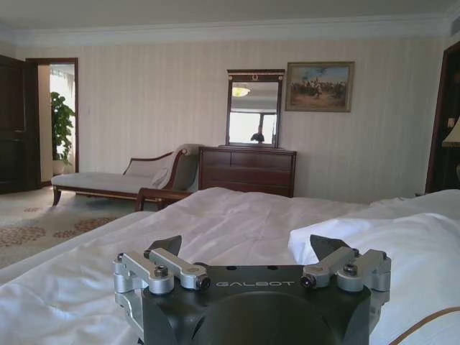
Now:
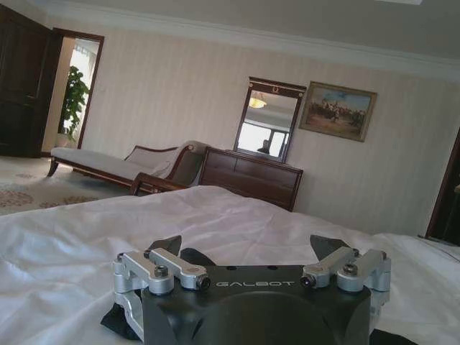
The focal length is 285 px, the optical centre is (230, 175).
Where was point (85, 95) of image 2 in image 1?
[71, 117]
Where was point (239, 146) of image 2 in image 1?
[231, 140]
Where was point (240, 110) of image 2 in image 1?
[225, 104]
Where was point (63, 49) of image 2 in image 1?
[40, 78]
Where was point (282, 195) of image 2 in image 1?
[281, 178]
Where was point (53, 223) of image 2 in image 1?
[78, 264]
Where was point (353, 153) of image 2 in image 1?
[342, 125]
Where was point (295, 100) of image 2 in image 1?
[276, 83]
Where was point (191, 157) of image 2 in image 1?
[187, 160]
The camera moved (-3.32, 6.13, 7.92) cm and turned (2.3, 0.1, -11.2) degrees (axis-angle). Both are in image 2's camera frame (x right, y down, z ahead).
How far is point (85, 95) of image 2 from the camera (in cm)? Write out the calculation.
Same point in image 1: (71, 117)
Lens distortion: small
Corrected for the turn = (71, 117) rotated by (-2.3, -0.1, 11.2) degrees = (85, 99)
Parallax in y = 99 - 95 = 4 px, too small to triangulate
Depth ~ 466.2 cm
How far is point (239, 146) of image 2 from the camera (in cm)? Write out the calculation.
Same point in image 1: (231, 140)
Lens distortion: small
Corrected for the turn = (231, 140) rotated by (-2.3, -0.1, 11.2) degrees = (236, 152)
Parallax in y = 152 - 146 = 6 px, too small to triangulate
Depth ~ 356.5 cm
